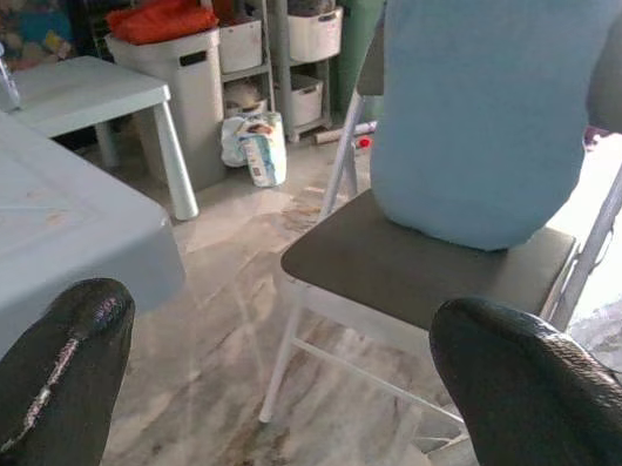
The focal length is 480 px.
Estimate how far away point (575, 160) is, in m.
0.615
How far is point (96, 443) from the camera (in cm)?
8.2
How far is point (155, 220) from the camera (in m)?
0.238
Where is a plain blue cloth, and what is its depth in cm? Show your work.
Pixel: (448, 94)
Edges: (384, 108), (583, 127)
Size in the image = sqrt((583 - 384)^2 + (127 - 108)^2) = 200 px
Actual size ≈ 26.6 cm
Distance = focal length * actual size / size in the image = 480 * 26.6 / 200 = 63.8 cm
